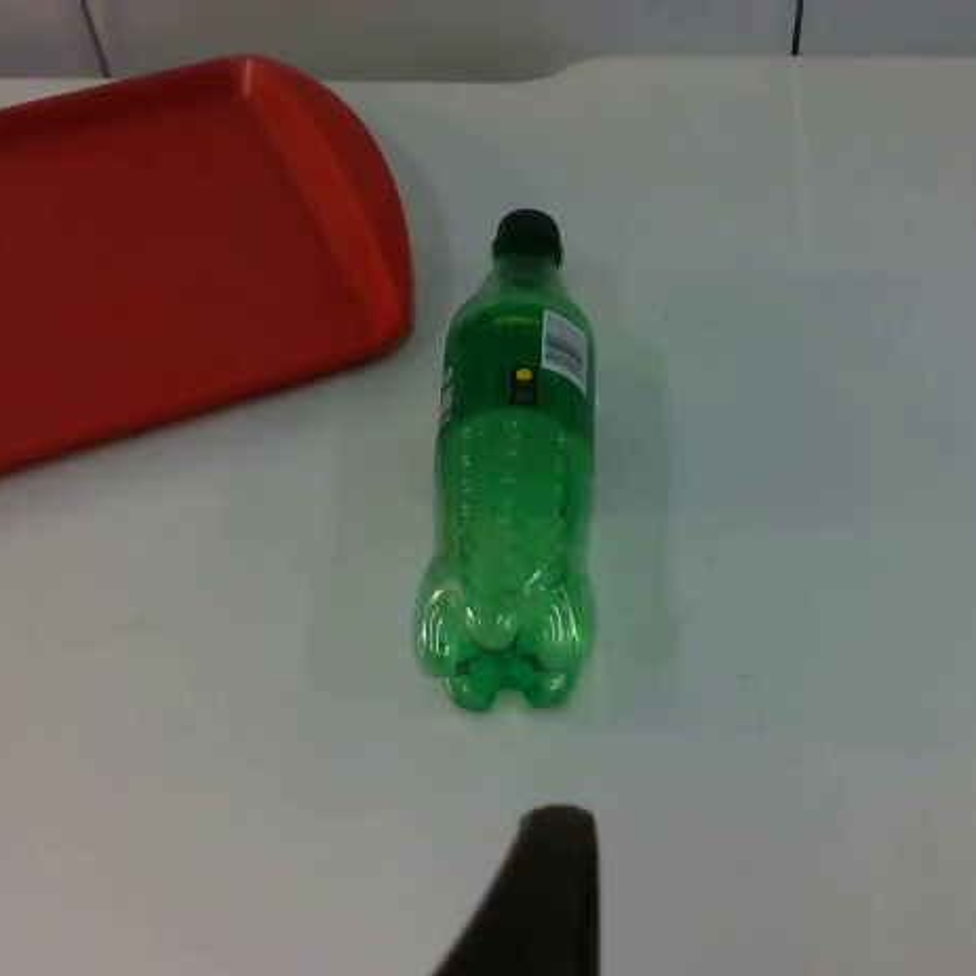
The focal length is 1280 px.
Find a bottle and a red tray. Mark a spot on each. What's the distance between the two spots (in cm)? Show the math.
Bottle: at (504, 599), depth ~ 42.6 cm
Red tray: at (171, 243), depth ~ 62.2 cm
Offset across the image ~ 23.8 cm
Depth offset = 62.2 - 42.6 = 19.6 cm
Straight-line distance = sqrt(offset across the image**2 + depth offset**2) = sqrt(23.8**2 + 19.6**2) = 30.8 cm
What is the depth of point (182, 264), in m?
0.612
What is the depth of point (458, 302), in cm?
59.9
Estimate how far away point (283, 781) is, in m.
0.441
